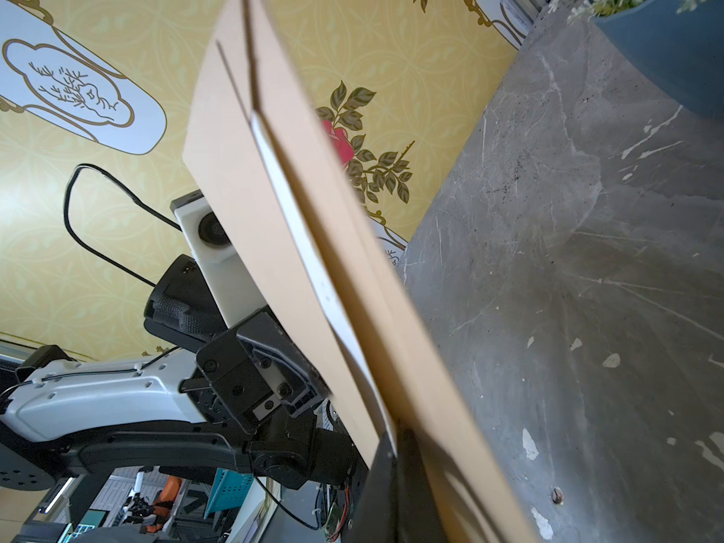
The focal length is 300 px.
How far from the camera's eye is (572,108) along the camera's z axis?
34.7cm

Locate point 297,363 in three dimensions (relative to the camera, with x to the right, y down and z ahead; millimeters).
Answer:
(-36, 49, 179)

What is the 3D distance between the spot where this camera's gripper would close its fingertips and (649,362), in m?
0.201

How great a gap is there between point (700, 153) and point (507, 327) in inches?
7.70

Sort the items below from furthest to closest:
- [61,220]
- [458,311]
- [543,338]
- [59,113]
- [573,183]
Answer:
[61,220] > [59,113] > [458,311] > [573,183] > [543,338]

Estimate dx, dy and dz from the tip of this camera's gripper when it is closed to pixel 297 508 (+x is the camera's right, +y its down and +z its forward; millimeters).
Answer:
(-123, 342, 460)

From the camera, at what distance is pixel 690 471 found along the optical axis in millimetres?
148

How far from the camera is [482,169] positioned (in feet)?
1.540

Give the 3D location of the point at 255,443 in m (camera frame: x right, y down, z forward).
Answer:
(-0.125, 0.192, 0.377)

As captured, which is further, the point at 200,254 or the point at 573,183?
the point at 573,183

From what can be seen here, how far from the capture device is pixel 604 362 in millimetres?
207

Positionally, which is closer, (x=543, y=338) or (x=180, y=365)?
(x=543, y=338)

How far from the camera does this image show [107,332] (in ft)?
2.089

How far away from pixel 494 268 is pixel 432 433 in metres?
0.310

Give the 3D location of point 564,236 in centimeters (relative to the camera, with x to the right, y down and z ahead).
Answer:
(20.0, -3.2, 28.3)

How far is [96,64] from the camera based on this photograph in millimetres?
505

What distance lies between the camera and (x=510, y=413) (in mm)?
258

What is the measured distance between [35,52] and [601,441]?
800mm

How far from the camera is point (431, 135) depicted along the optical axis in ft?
1.998

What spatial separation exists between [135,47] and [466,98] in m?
0.564

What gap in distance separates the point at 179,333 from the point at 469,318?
295mm

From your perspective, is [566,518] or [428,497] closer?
[428,497]

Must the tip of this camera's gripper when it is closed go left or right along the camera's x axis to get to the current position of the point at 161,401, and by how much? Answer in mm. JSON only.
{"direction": "left", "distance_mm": 203}

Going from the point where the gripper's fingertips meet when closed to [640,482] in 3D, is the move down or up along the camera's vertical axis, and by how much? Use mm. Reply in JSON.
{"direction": "down", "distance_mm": 66}

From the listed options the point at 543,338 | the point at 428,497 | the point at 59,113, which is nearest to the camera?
the point at 428,497

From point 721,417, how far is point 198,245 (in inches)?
12.68

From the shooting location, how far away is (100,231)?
582mm
